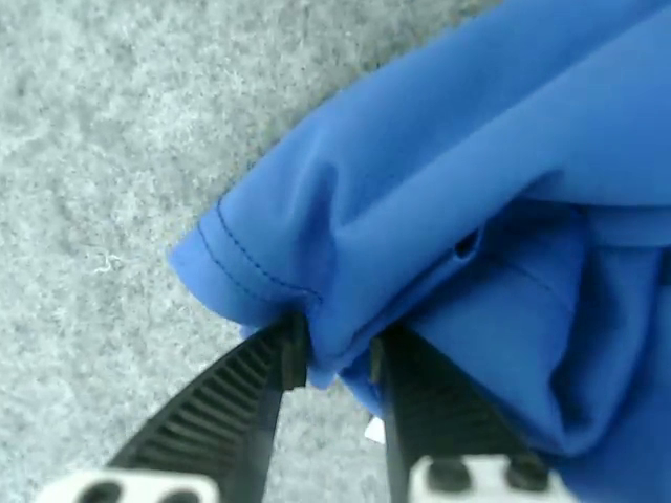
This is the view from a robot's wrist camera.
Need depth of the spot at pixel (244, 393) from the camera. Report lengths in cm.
10.3 cm.

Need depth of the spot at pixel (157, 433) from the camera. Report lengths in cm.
9.1 cm.

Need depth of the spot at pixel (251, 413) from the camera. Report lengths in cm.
9.8 cm.

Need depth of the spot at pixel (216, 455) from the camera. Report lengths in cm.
8.9 cm.

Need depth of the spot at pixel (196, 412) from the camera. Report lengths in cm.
9.6 cm.

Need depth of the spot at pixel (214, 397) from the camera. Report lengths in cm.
10.0 cm.

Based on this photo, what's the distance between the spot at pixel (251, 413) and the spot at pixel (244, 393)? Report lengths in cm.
0.5 cm.

